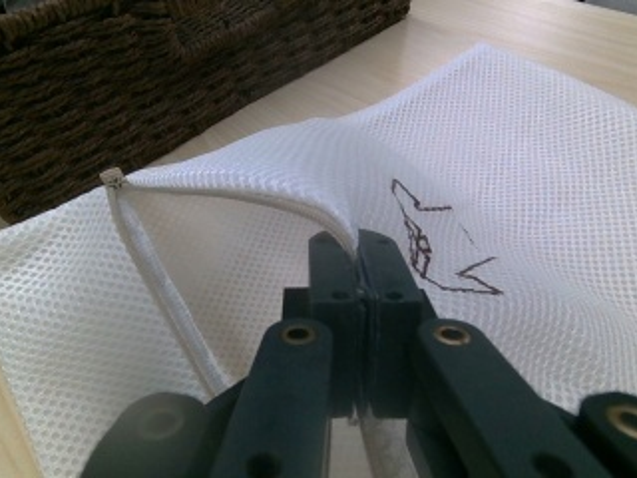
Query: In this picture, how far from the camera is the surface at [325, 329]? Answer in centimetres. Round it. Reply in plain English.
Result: From the viewpoint of this photo, the surface at [325, 329] is 7 cm away.
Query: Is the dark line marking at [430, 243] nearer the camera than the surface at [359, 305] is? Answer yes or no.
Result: no
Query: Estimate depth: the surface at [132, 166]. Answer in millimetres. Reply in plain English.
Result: The range from the camera to the surface at [132, 166] is 298 mm.
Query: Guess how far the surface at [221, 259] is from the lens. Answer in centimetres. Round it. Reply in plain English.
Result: The estimated depth of the surface at [221, 259] from the camera is 17 cm.
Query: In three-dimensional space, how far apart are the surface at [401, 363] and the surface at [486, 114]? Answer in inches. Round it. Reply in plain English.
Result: A string stretched from the surface at [401, 363] to the surface at [486, 114] would measure 10 in.
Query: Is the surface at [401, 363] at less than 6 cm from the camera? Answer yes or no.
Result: no
